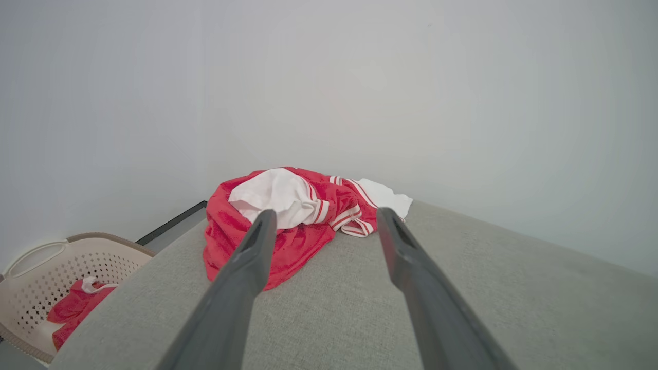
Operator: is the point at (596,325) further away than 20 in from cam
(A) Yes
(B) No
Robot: (B)
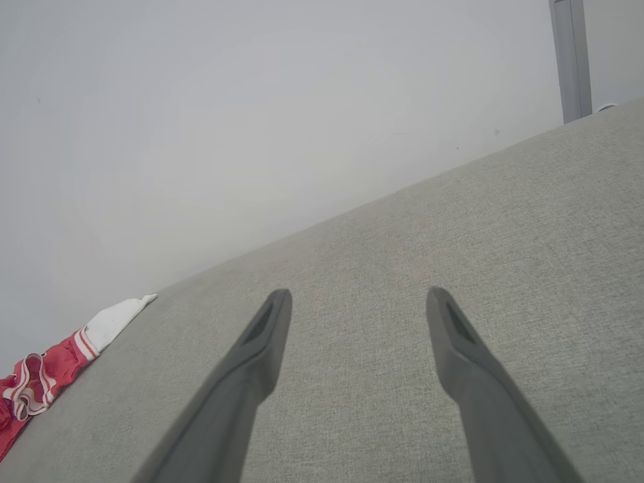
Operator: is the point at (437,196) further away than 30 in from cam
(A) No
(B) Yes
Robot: (A)
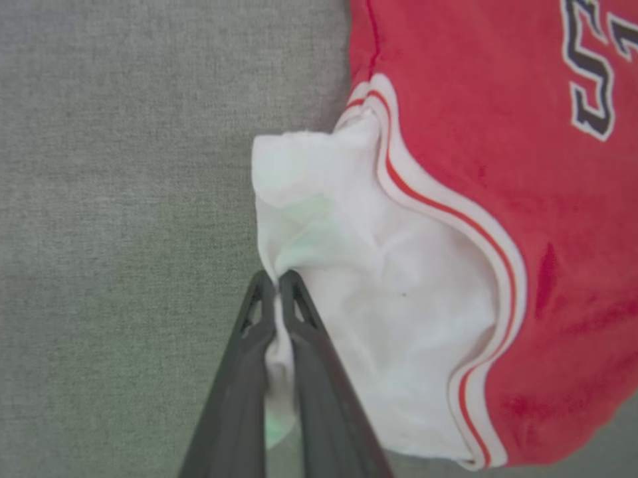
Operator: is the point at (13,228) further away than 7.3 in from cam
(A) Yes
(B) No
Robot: (B)
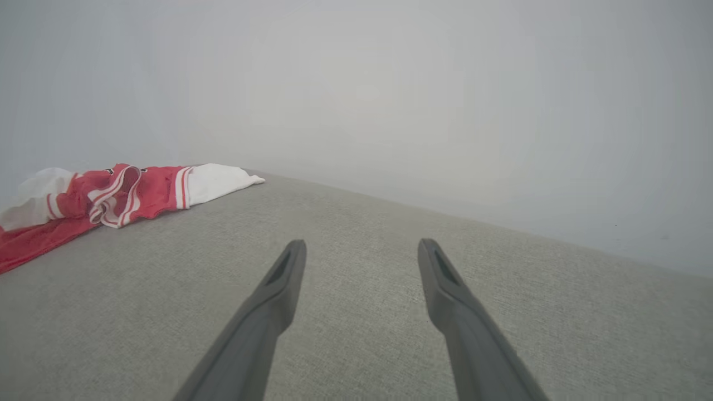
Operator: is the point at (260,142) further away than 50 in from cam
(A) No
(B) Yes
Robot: (A)
